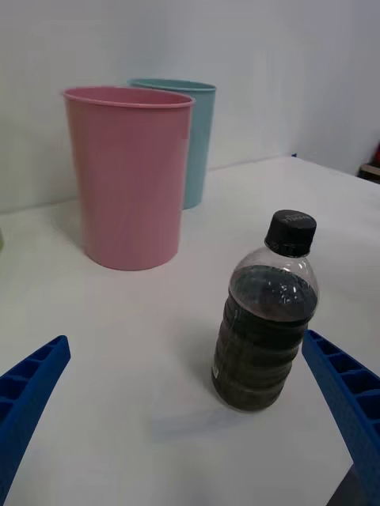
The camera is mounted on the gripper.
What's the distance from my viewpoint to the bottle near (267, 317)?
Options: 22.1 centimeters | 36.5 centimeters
22.1 centimeters

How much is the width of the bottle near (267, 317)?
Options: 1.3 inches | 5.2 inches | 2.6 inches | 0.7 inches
2.6 inches

